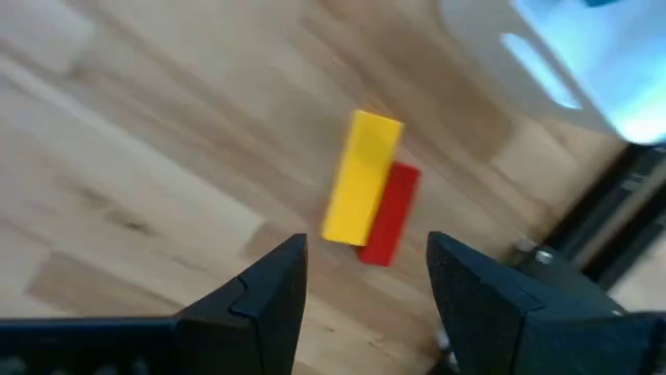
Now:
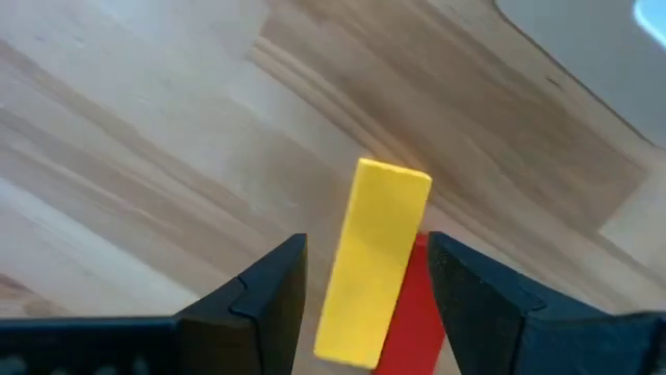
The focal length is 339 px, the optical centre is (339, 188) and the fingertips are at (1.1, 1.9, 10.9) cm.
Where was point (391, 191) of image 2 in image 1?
[376, 130]
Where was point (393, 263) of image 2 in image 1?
[376, 175]
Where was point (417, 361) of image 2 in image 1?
[388, 239]
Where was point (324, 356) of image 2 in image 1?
[329, 239]
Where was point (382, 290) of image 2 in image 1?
[368, 192]
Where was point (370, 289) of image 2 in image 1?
[361, 191]
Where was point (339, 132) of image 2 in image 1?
[343, 93]
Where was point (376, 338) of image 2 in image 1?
[364, 224]
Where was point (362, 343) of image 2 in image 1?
[355, 227]
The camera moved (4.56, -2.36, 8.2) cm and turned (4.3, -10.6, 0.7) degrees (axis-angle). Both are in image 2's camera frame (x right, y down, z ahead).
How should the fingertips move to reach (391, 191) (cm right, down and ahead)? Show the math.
Same point in image 1: (376, 130)
Lens distortion: small
Corrected for the turn = (376, 130) rotated by (-4.3, 10.6, -0.7) degrees = (440, 153)
Parallax in x = 440 − 391 = 49 px
Pixels from centre = 440 − 339 = 101 px
Depth = (focal length × move right − pixels from centre × move ahead) / parallax = (339 × 4.56 − 101 × 8.2) / 49 = (1545.84 − 828.2) / 49 = 717.64 / 49 = 14.6 cm
Right of the camera = (x − centre x) × depth / focal length = (391 − 339) × 14.6 / 339 = 2.2 cm
Down from the camera = (y − centre y) × depth / focal length = (191 − 188) × 14.6 / 339 = 0.1 cm
Offset = (right, down, depth) − fingertips = (2.2, 0.1, 14.6) − (1.1, 1.9, 10.9) = (1.1, -1.8, 3.7) cm
Between the fingers? no
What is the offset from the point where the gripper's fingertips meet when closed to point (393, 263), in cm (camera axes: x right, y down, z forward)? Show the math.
Same point in image 1: (376, 175)
Lens distortion: small
Corrected for the turn = (376, 175) rotated by (-4.3, 10.6, -0.7) degrees = (442, 200)
Parallax in y = 200 − 263 = -63 px
Pixels from centre = 200 − 188 = 12 px
Depth = (focal length × move down − pixels from centre × move ahead) / parallax = (339 × (-2.36) − 12 × 8.2) / (-63) = (-800.04 − 98.4) / (-63) = -898.44 / (-63) = 14.3 cm
Right of the camera = (x − centre x) × depth / focal length = (393 − 339) × 14.3 / 339 = 2.3 cm
Down from the camera = (y − centre y) × depth / focal length = (263 − 188) × 14.3 / 339 = 3.2 cm
Offset = (right, down, depth) − fingertips = (2.3, 3.2, 14.3) − (1.1, 1.9, 10.9) = (1.2, 1.3, 3.4) cm
Between the fingers? no
